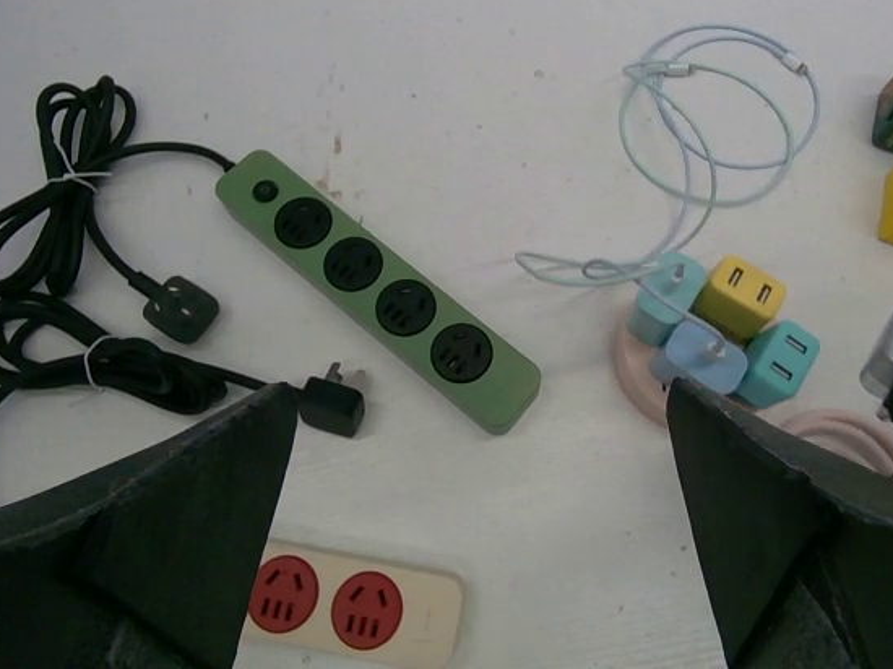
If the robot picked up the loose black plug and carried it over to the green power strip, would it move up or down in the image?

up

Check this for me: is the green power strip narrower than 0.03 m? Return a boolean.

false

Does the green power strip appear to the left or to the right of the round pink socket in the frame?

left

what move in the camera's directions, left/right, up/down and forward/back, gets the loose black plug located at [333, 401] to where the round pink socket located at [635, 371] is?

0.177 m to the right, 0.014 m up, 0.029 m forward

